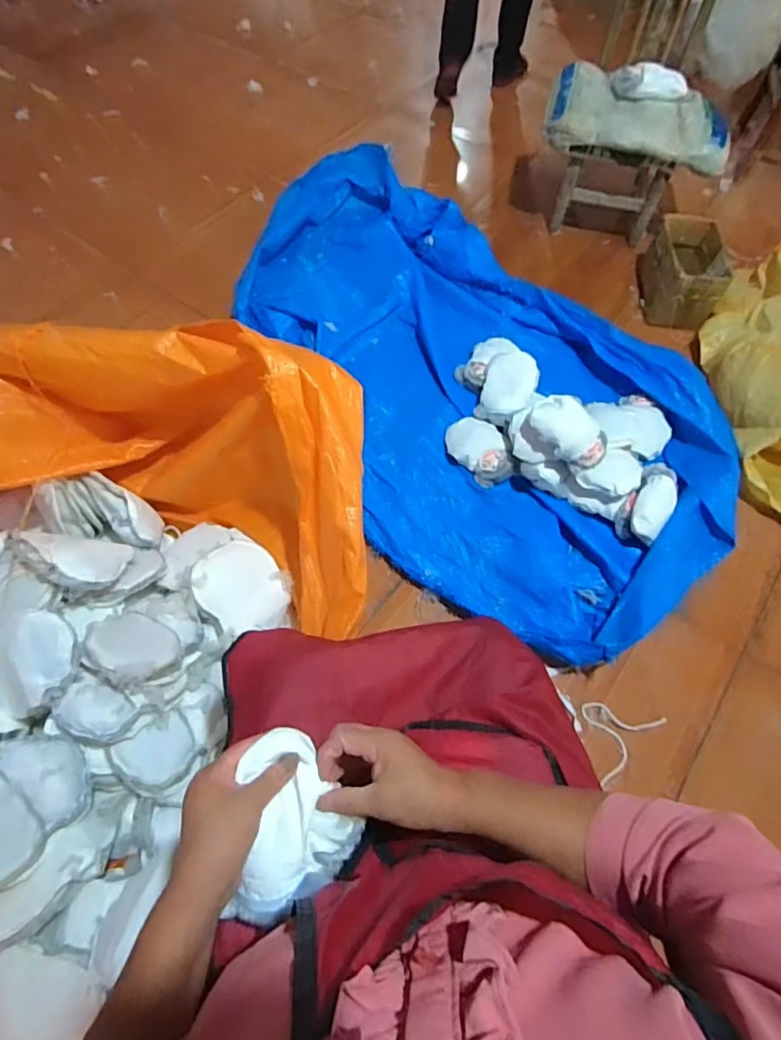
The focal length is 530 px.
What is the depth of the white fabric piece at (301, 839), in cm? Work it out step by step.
Edge pixels: (291, 727), (271, 926)
Actual size ~ 17.0 cm
Size in the image = sqrt((291 - 271)**2 + (926 - 727)**2) = 200 px
Distance from the camera = focal length * actual size / size in the image = 530 * 17.0 / 200 = 45.0 cm
